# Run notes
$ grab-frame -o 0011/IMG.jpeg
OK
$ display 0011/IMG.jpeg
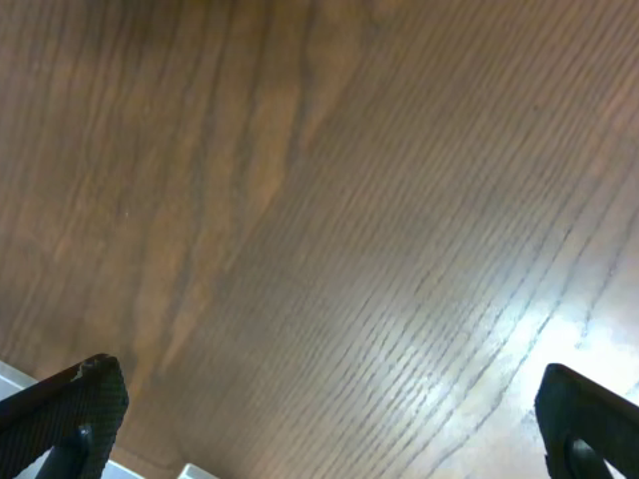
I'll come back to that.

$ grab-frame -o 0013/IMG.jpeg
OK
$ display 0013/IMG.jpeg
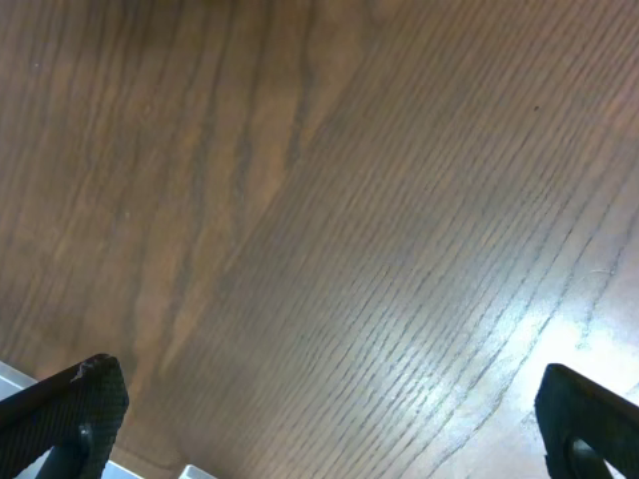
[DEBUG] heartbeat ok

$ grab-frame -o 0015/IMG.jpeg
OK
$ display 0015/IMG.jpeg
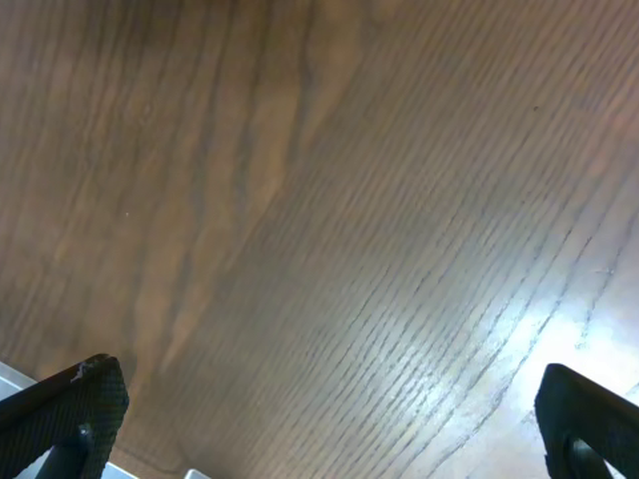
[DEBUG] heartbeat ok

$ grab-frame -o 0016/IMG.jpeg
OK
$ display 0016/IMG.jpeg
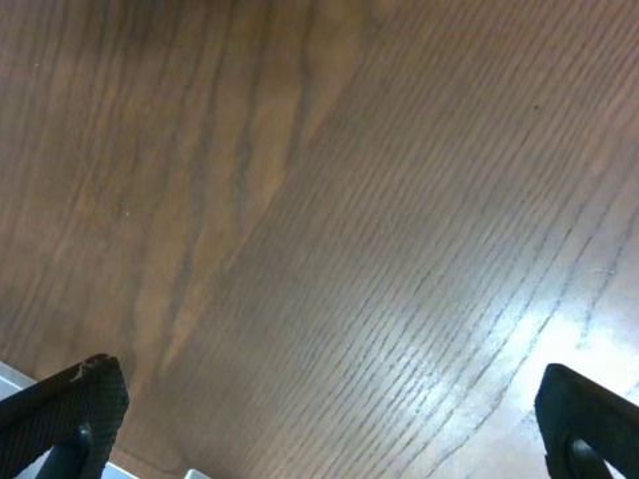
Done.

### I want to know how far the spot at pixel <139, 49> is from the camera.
0.206 m

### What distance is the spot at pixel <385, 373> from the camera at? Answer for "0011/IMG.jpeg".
0.235 m

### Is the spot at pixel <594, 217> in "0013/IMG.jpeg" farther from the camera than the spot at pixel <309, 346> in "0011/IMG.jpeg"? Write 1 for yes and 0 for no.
0

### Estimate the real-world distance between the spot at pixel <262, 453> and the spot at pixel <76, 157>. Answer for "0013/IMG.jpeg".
0.195 m

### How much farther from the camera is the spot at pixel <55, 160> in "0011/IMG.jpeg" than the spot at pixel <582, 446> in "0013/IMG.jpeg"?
0.144 m

